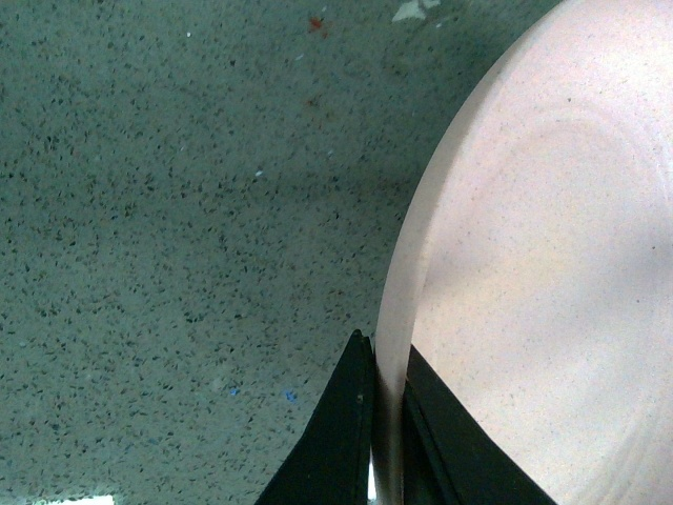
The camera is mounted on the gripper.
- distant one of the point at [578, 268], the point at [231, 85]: the point at [231, 85]
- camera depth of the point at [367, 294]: 21.9cm
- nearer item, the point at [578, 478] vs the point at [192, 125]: the point at [578, 478]
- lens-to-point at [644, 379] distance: 17.2cm
